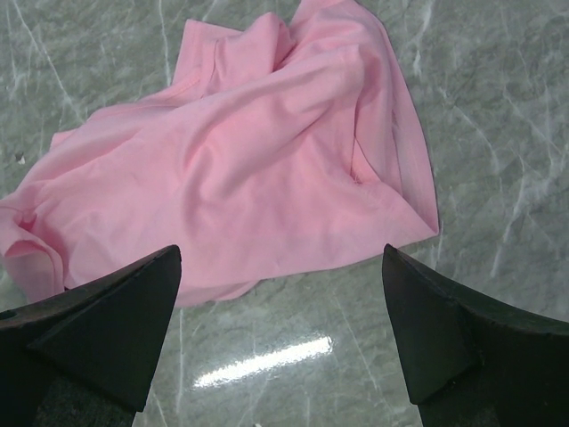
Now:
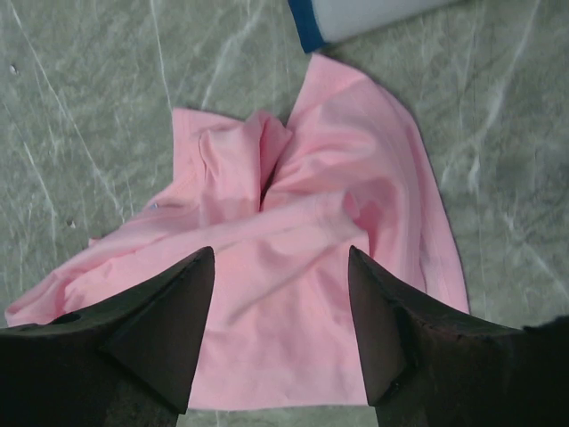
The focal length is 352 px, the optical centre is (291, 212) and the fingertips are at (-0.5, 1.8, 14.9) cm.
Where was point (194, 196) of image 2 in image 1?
[195, 95]
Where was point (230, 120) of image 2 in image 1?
[236, 32]
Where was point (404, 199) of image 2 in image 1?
[385, 71]
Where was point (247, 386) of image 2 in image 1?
[240, 254]
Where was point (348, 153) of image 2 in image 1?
[344, 37]
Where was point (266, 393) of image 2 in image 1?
[258, 260]
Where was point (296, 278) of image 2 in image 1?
[292, 150]
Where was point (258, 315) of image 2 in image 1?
[254, 184]
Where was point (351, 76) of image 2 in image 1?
out of view
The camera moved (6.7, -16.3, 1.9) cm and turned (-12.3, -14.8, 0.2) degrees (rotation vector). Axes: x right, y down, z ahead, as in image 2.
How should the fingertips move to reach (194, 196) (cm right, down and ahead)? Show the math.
Match in image 1: (195, 95)
Lens distortion: small
With the camera's turn undone = (195, 95) rotated by (12.3, 14.8, -0.2) degrees = (283, 10)
Shift in y = 10 - 196 = -186 px
Pixels from centre = 10 - 212 = -202 px
Depth = (focal length * move down - pixels from centre * move ahead) / shift = (352 * (-16.3) - (-202) * 1.9) / (-186) = (-5737.6 - (-383.8)) / (-186) = -5353.8 / (-186) = 28.8 cm
Right of the camera = (x - centre x) * depth / focal length = (194 - 291) * 28.8 / 352 = -7.9 cm
Down from the camera = (y - centre y) * depth / focal length = (196 - 212) * 28.8 / 352 = -1.3 cm
Offset = (right, down, depth) - fingertips = (-7.9, -1.3, 28.8) - (-0.5, 1.8, 14.9) = (-7.4, -3.1, 13.9) cm
Between the fingers? no
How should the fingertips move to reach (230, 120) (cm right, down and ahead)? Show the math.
Match in image 1: (236, 32)
Lens distortion: small
With the camera's turn undone = (236, 32) rotated by (12.3, 14.8, -0.2) degrees = (326, -75)
Shift in y = -75 - 120 = -195 px
Pixels from centre = -75 - 212 = -287 px
Depth = (focal length * move down - pixels from centre * move ahead) / shift = (352 * (-16.3) - (-287) * 1.9) / (-195) = (-5737.6 - (-545.3)) / (-195) = -5192.3 / (-195) = 26.6 cm
Right of the camera = (x - centre x) * depth / focal length = (230 - 291) * 26.6 / 352 = -4.6 cm
Down from the camera = (y - centre y) * depth / focal length = (120 - 212) * 26.6 / 352 = -7.0 cm
Offset = (right, down, depth) - fingertips = (-4.6, -7.0, 26.6) - (-0.5, 1.8, 14.9) = (-4.1, -8.8, 11.7) cm
Between the fingers? no
